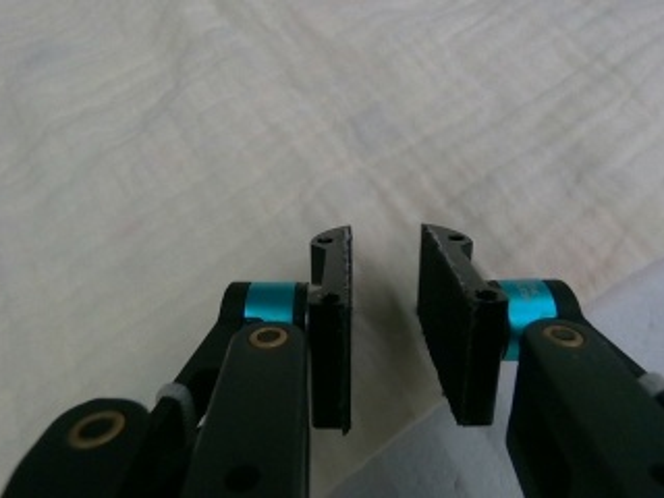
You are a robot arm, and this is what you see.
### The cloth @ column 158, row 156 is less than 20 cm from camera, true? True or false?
true

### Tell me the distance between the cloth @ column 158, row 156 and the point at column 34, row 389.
7.1 cm

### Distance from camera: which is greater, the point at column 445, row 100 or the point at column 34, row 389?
the point at column 445, row 100

